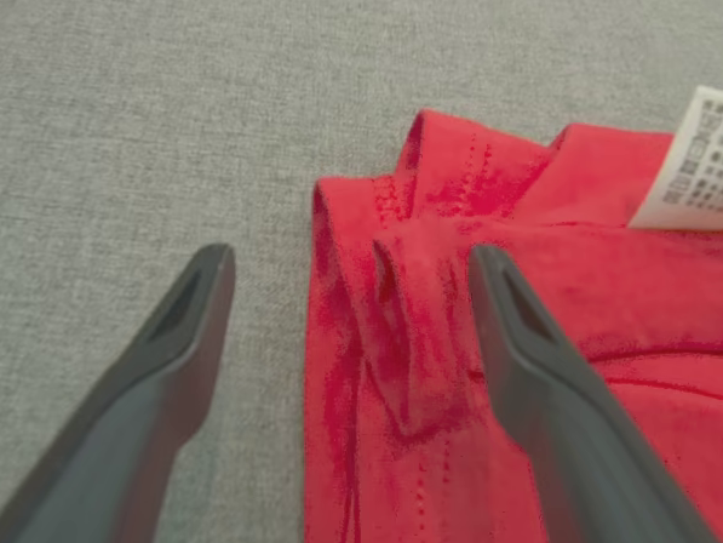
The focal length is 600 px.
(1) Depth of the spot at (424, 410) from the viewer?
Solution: About 10.7 cm.
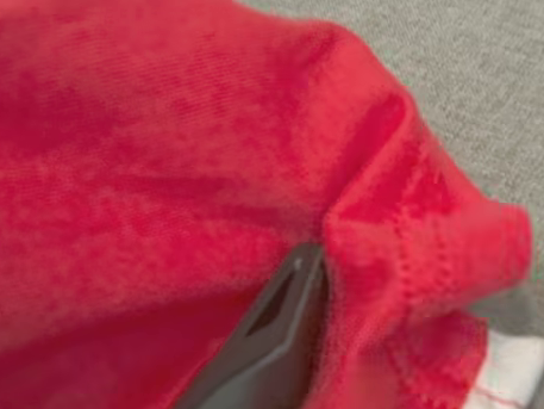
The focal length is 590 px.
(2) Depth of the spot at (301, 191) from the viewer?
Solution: About 10.3 cm.
